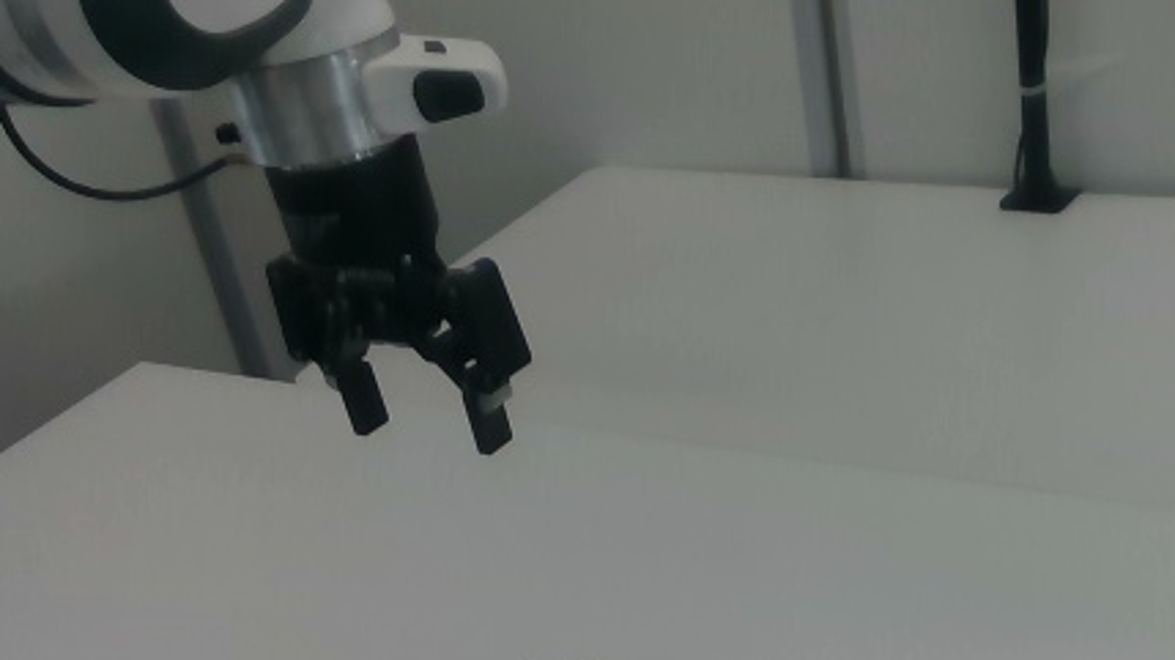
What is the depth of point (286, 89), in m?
0.77
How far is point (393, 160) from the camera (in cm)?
81.3
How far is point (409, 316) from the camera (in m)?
0.85
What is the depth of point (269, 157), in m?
0.79
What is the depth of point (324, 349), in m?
0.90
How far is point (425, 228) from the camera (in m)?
0.83
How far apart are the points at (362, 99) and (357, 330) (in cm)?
13.8
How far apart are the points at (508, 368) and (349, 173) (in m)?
0.12
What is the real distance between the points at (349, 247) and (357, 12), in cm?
11.2
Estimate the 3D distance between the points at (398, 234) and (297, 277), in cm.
9.7
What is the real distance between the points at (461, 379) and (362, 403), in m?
0.10
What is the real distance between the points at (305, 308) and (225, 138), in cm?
11.4
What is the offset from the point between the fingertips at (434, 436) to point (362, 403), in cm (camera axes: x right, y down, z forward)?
-4.2, -1.9, 1.1
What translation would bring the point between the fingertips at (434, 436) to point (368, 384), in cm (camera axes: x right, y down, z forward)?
-3.9, -3.0, 1.3
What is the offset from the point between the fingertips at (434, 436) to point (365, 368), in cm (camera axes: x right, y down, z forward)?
-4.0, -3.9, 0.9
